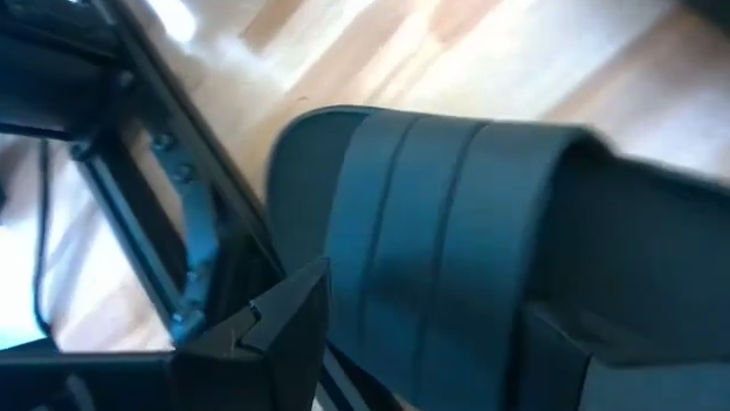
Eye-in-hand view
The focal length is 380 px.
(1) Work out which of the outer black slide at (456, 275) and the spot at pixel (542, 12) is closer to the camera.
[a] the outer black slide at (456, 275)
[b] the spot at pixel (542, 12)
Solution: [a] the outer black slide at (456, 275)
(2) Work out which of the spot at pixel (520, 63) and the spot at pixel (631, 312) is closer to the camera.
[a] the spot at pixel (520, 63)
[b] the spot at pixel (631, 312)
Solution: [b] the spot at pixel (631, 312)
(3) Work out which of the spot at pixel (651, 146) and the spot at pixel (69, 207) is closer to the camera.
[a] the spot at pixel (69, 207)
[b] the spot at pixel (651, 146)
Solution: [b] the spot at pixel (651, 146)
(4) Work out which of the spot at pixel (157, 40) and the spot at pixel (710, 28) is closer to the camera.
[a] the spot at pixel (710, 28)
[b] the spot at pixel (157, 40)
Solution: [a] the spot at pixel (710, 28)
